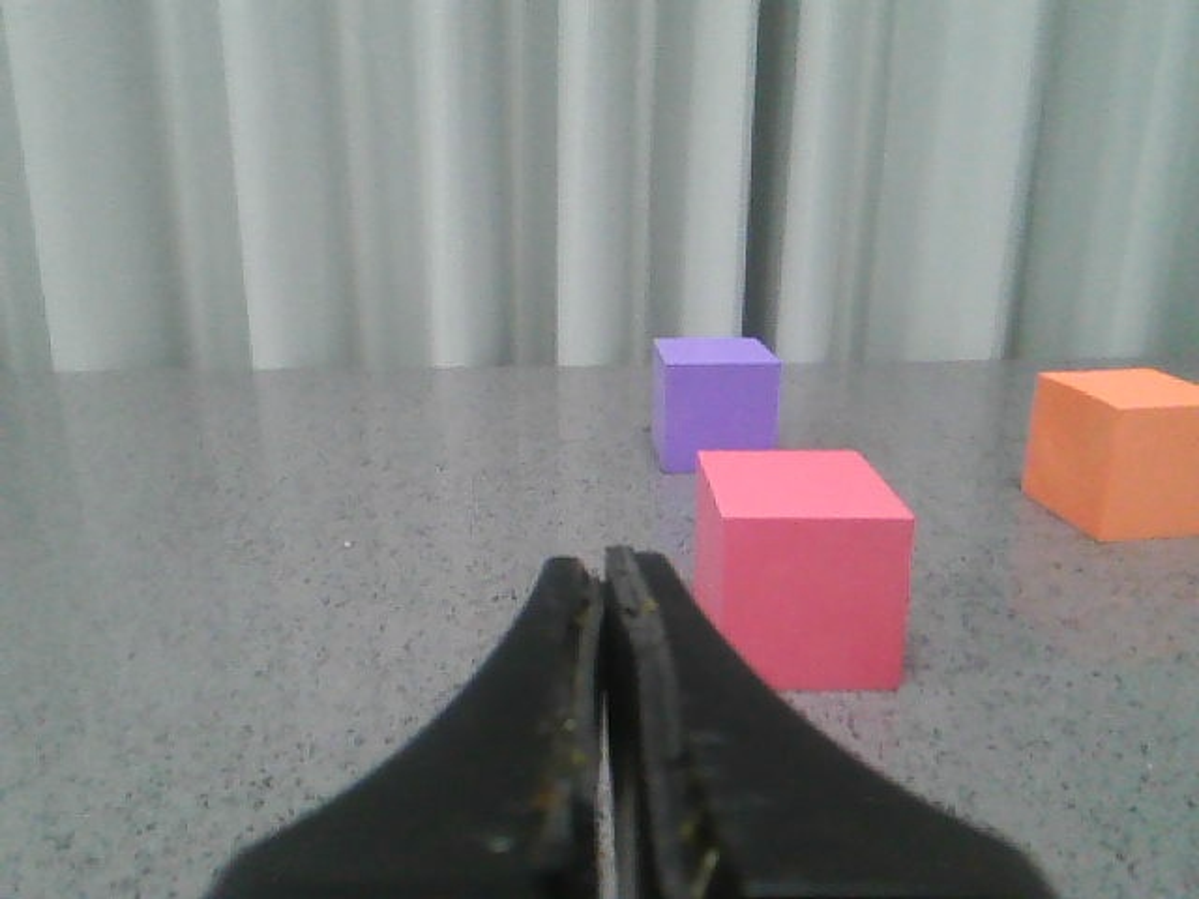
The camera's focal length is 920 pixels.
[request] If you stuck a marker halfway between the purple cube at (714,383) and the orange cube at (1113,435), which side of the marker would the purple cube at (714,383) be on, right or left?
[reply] Left
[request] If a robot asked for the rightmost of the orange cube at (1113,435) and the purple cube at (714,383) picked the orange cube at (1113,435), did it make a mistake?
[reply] No
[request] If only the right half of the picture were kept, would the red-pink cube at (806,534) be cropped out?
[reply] No
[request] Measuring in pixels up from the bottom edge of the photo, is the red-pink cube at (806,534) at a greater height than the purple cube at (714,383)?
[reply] No
